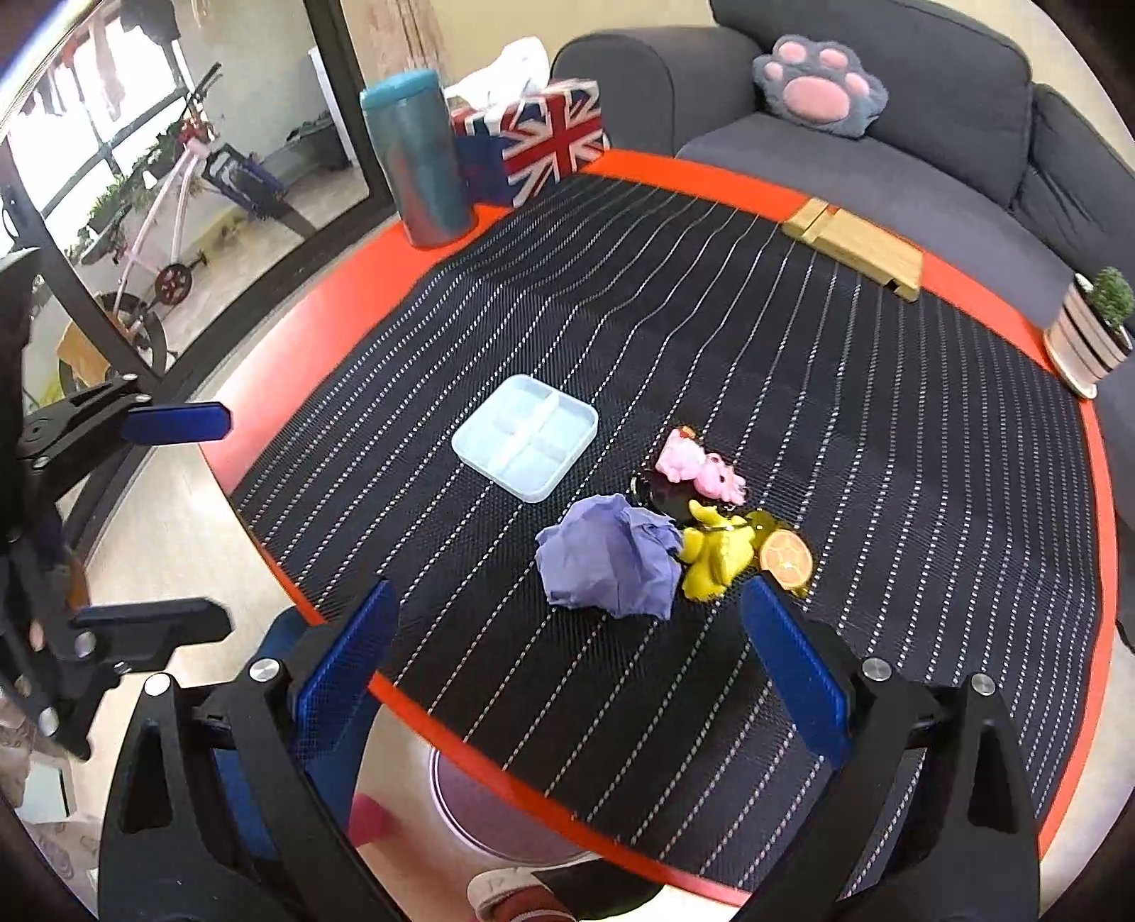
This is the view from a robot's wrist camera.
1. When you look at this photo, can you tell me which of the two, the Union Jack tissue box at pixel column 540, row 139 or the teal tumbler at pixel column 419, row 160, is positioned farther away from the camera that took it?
Looks like the Union Jack tissue box.
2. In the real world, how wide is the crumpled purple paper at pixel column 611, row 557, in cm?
Around 5.0 centimeters, I'd say.
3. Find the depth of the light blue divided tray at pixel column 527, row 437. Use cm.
That's 21.2 centimeters.
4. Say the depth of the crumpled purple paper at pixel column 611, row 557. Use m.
It's about 0.149 meters away.
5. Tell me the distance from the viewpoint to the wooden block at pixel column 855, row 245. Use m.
Estimated at 0.270 meters.
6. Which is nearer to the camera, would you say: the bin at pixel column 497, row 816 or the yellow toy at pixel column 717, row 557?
the yellow toy
